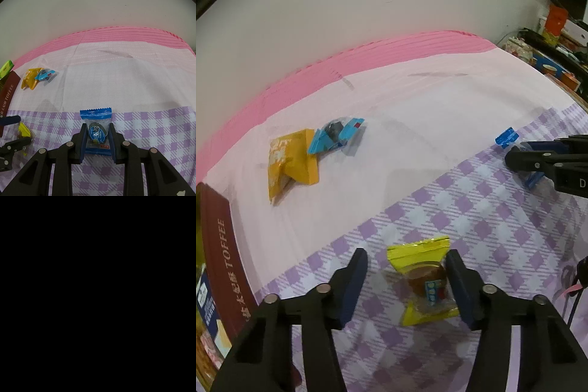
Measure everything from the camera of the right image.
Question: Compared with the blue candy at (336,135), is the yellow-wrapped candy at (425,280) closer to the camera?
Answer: Yes.

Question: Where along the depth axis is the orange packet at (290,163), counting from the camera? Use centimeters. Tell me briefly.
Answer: Looks like 15.6 centimetres.

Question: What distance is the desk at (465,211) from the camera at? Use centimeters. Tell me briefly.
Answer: I'd say 14.5 centimetres.

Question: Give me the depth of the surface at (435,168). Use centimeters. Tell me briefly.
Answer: 16.6 centimetres from the camera.

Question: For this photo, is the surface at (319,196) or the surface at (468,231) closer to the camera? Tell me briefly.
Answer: Pretty sure it's the surface at (468,231).

